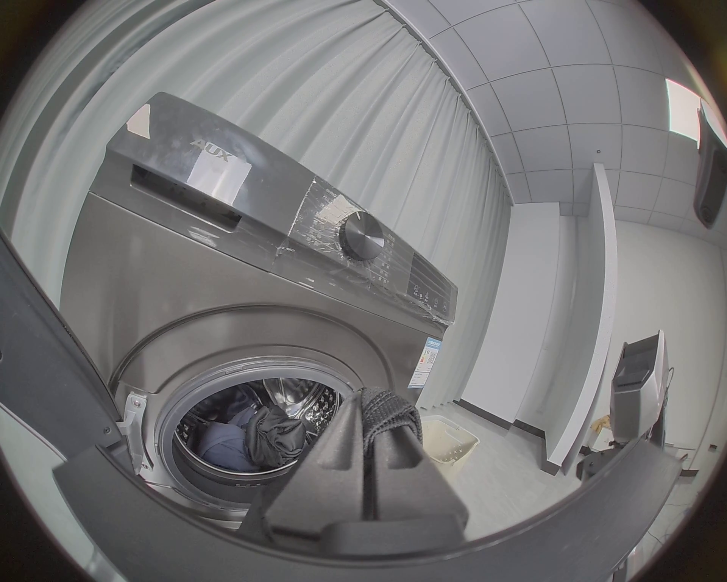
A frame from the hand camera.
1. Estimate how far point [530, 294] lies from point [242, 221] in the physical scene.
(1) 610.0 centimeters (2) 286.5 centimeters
(2) 286.5 centimeters
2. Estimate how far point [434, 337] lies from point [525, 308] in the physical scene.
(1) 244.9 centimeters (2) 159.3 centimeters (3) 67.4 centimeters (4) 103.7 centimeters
(1) 244.9 centimeters
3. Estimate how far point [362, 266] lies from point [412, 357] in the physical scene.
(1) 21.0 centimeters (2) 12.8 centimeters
(1) 21.0 centimeters
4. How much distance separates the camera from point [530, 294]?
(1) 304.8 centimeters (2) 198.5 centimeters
(2) 198.5 centimeters
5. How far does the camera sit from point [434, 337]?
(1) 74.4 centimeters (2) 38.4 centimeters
(2) 38.4 centimeters
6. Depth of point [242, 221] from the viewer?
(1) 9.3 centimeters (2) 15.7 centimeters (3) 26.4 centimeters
(2) 15.7 centimeters
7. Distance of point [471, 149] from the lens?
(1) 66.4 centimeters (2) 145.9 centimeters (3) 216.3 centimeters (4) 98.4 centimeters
(2) 145.9 centimeters
